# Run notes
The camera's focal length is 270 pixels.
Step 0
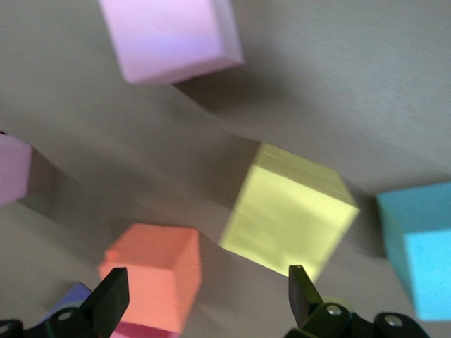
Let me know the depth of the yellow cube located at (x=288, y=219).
15.4 centimeters

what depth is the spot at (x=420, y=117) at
17.8 centimeters

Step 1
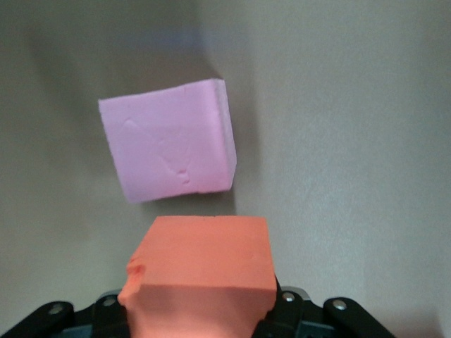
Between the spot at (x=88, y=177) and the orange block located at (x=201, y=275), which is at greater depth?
the spot at (x=88, y=177)

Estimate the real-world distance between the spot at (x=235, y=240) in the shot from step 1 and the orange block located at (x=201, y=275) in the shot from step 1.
2.8 centimeters

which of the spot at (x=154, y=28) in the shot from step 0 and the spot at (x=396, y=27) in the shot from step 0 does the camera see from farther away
the spot at (x=396, y=27) in the shot from step 0

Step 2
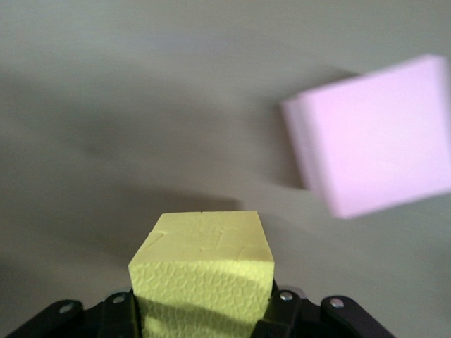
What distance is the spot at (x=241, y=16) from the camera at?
17.1 centimeters

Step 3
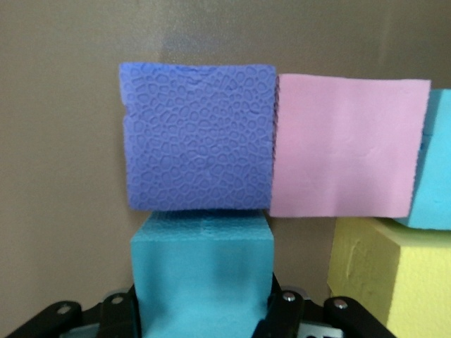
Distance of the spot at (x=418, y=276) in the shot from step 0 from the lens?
15.2 centimeters

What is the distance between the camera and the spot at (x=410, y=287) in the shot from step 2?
20.1 centimeters

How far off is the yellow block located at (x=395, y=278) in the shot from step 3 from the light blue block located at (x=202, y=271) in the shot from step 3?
8.7 centimeters

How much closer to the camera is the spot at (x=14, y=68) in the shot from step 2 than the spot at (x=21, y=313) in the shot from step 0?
16.7 centimeters

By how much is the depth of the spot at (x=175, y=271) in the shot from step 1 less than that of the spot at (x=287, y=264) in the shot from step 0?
5.3 centimeters

